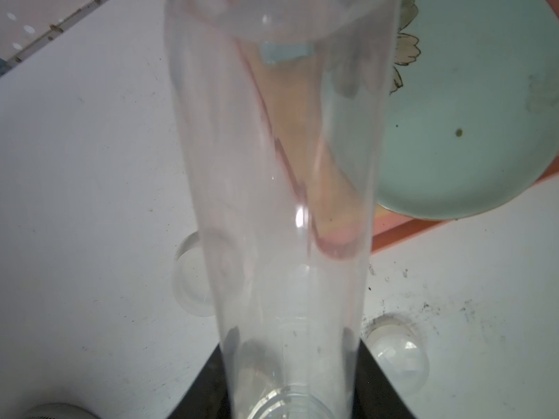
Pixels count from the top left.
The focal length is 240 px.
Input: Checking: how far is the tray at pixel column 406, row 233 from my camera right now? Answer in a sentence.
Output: That's 214 mm.
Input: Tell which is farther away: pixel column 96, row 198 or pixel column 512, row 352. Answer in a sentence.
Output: The farther one is pixel column 96, row 198.
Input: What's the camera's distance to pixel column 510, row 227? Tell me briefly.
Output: Close to 205 mm.
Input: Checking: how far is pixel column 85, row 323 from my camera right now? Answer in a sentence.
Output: I'd estimate 276 mm.
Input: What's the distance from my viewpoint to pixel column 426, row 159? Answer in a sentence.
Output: I'd say 203 mm.
